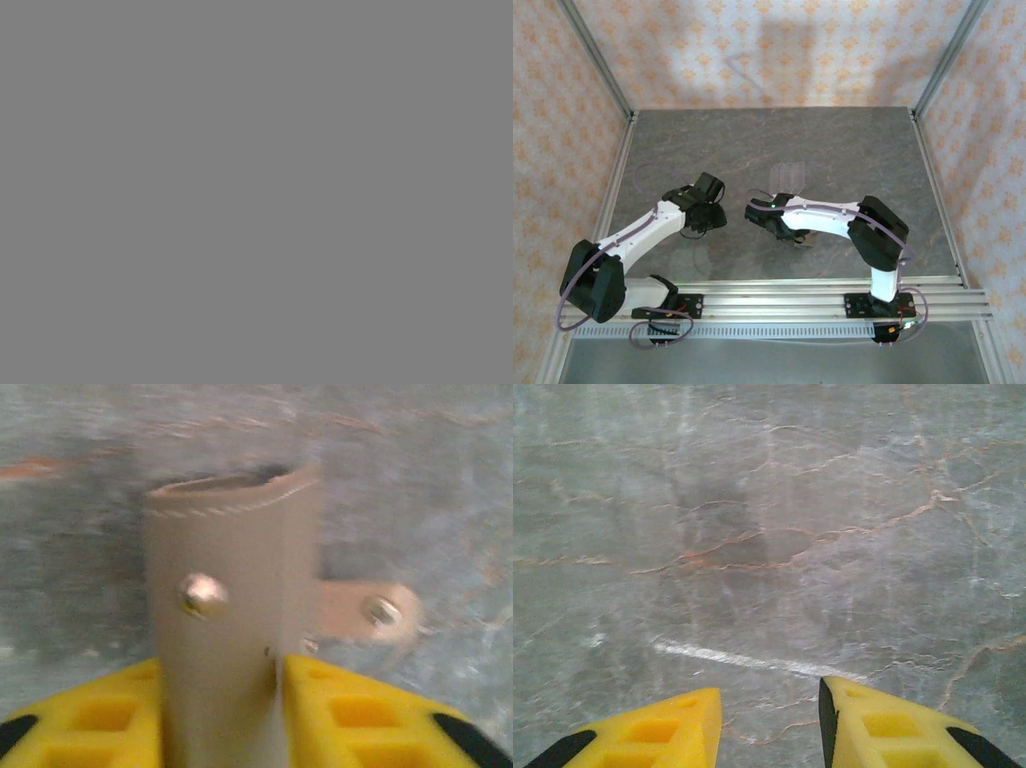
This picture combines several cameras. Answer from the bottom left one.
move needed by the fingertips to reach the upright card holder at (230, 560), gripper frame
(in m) 0.001 left, 0.039 up and 0.012 back
